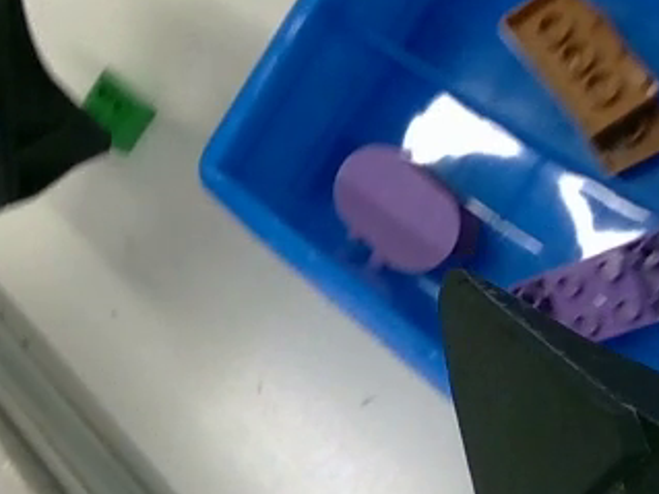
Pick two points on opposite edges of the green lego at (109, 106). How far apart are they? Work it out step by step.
Real span ~ 4.1 cm
Endpoints: (91, 91), (142, 134)
Span in pixels = sqrt((142 - 91)**2 + (134 - 91)**2) = 67 px
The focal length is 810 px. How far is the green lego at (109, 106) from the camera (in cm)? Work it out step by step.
Depth = focal length * real span / span in pixels = 810 * 4.1 / 67 = 49.6 cm
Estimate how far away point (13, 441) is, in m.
0.500
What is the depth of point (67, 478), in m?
0.471
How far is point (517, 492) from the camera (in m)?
0.108
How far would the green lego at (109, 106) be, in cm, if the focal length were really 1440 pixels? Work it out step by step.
Depth = focal length * real span / span in pixels = 1440 * 4.1 / 67 = 88.1 cm
